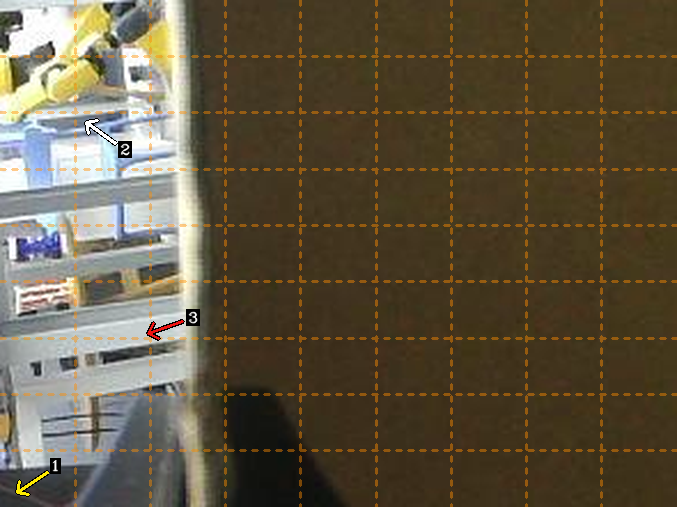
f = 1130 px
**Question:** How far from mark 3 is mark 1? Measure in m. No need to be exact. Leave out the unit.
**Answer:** 0.4

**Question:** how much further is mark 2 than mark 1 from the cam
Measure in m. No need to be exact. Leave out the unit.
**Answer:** 3.0

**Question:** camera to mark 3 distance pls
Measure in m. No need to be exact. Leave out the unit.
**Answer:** 2.3

